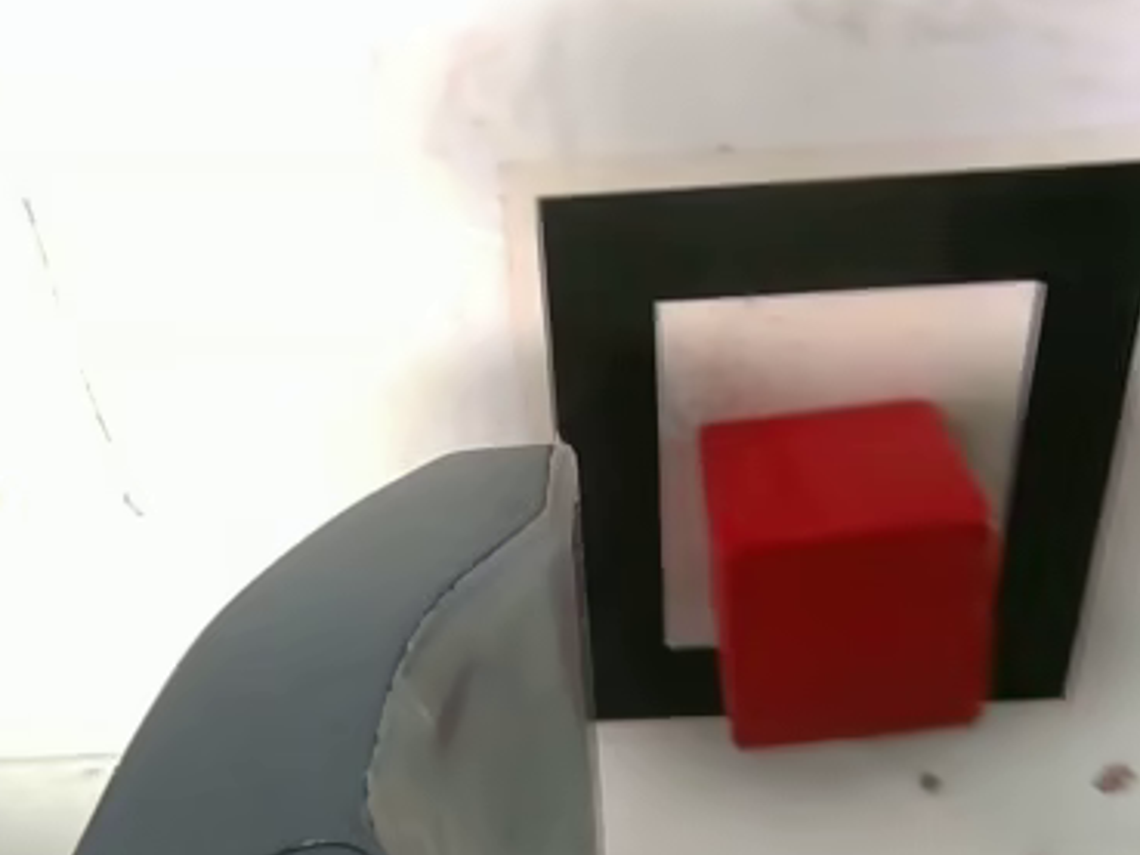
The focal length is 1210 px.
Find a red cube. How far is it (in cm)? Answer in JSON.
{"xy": [851, 513], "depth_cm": 17.8}
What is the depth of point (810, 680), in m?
0.189
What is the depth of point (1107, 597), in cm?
22.6
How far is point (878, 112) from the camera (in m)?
0.178
